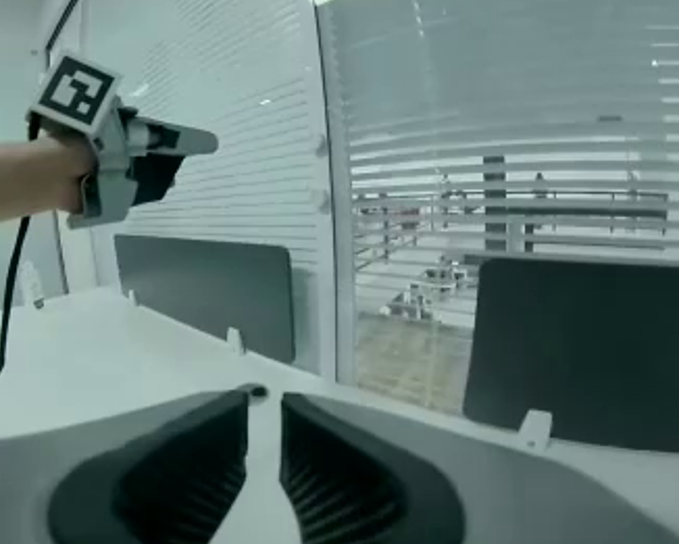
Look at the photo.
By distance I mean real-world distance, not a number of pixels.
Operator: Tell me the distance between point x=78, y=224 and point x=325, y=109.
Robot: ~393 millimeters.
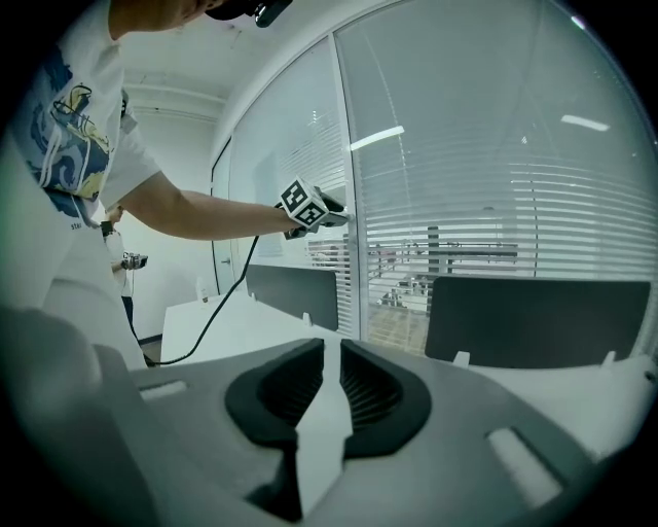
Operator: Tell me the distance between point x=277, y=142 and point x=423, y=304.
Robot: ~961 millimeters.
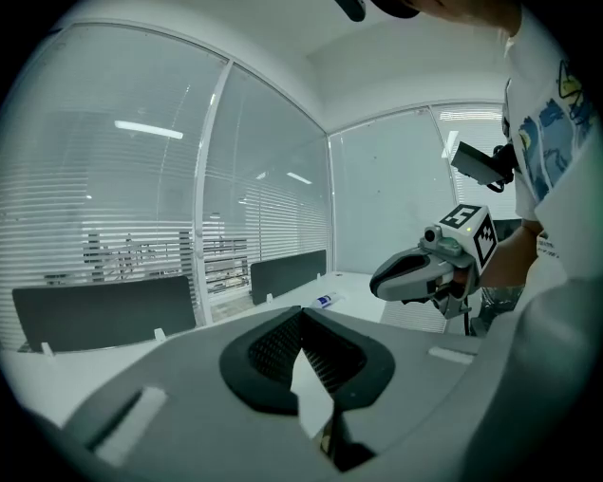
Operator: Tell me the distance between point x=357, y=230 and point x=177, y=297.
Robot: ~1388 millimeters.
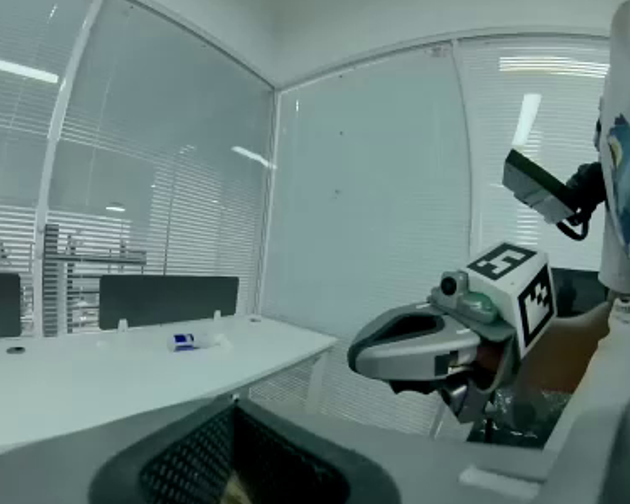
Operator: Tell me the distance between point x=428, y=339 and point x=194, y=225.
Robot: ~1197 millimeters.
